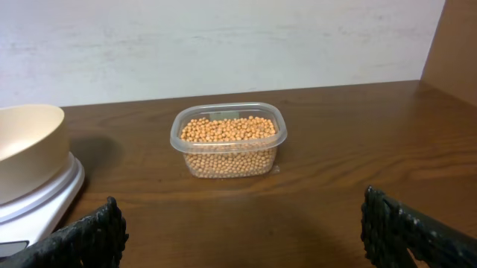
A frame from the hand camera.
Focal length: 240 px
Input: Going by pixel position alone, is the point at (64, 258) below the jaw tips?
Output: yes
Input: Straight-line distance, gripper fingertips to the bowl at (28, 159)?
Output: 280 millimetres
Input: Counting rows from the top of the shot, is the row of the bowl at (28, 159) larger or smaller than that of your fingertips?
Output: smaller
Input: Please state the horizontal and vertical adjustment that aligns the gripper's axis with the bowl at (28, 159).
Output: left 227 millimetres, down 64 millimetres
